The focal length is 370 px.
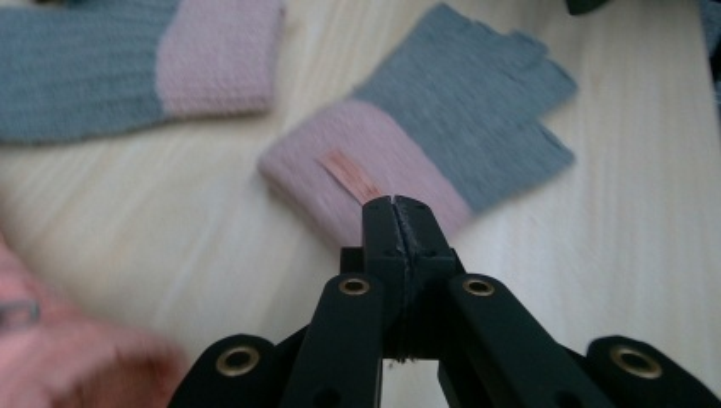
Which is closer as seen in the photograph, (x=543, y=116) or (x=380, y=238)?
(x=380, y=238)

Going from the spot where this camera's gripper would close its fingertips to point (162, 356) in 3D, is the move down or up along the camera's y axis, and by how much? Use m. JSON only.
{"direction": "down", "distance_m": 0.036}

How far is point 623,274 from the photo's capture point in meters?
0.157

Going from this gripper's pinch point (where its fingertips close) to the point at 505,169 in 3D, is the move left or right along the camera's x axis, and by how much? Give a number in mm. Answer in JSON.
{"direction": "right", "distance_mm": 59}

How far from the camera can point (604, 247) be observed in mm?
163

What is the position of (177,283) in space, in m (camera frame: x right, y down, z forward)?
(-0.071, 0.031, 0.143)

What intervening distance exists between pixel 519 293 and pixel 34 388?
0.503 ft

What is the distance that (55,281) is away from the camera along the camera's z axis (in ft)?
0.462

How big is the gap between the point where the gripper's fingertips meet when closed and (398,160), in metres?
0.058

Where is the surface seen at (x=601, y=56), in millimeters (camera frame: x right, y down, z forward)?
(144, -89, 220)

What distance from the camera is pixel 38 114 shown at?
165mm

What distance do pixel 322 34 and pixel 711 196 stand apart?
21.8 cm

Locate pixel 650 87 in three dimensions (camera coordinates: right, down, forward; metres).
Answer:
(0.166, -0.067, 0.210)

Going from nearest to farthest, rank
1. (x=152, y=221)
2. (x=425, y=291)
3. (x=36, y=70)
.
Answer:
(x=425, y=291)
(x=152, y=221)
(x=36, y=70)

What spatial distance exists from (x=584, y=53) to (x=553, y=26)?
2.7 cm

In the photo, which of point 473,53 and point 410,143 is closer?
point 410,143

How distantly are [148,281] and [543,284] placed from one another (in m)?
0.159

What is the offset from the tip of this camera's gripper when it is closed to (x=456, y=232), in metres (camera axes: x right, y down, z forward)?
(0.032, 0.005, 0.047)

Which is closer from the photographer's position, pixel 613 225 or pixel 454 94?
pixel 613 225

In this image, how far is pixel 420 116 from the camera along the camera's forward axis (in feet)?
0.618

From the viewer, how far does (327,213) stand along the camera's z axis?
0.479ft

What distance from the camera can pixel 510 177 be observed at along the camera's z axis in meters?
0.171

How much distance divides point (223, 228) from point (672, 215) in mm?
205

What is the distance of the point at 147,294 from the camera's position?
0.141m

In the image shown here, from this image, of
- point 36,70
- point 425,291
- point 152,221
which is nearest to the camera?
point 425,291

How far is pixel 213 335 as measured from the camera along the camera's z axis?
5.34 inches

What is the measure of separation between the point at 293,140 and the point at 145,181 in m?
0.068
